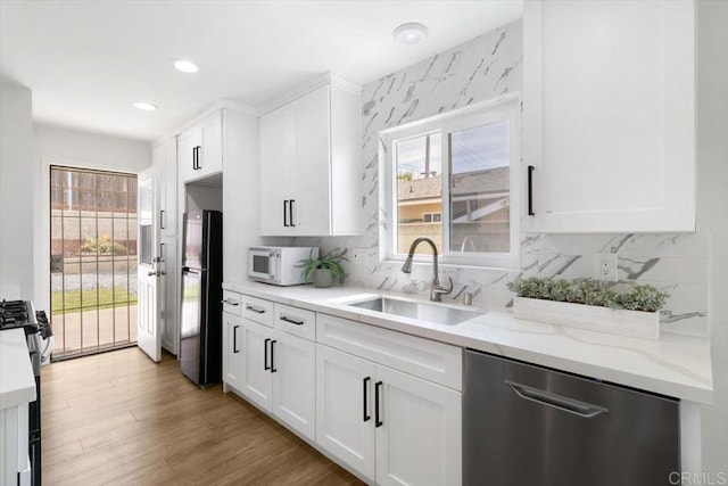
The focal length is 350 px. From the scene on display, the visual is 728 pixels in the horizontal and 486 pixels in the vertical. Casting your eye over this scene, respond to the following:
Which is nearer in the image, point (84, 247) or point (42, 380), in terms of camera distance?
point (42, 380)

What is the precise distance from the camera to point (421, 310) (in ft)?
6.83

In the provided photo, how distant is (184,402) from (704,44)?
11.9ft

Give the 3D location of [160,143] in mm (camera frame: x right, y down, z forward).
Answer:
(-2311, -1126, 3969)

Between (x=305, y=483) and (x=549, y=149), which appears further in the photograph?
(x=305, y=483)

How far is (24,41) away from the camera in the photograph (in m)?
2.00

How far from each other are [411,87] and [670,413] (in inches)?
82.8

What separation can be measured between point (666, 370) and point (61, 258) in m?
5.00

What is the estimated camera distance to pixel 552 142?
4.60 feet

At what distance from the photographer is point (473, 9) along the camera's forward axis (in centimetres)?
173

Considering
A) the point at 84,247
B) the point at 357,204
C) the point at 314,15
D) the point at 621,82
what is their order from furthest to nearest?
the point at 84,247
the point at 357,204
the point at 314,15
the point at 621,82

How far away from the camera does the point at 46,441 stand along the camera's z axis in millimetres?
2201

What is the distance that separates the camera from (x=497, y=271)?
6.31 feet

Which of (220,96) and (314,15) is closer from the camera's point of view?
(314,15)

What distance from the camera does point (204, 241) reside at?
113 inches

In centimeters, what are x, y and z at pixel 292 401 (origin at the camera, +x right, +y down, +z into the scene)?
(-44, 98, 217)

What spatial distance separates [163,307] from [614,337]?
409 centimetres

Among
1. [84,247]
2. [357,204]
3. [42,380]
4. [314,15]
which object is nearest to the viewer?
[314,15]

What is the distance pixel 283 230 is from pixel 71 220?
278cm

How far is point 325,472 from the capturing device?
6.23 ft

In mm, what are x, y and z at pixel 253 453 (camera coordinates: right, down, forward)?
(-657, 1246, 2064)

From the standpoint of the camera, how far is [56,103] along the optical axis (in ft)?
9.62

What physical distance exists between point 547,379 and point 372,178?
1807 millimetres
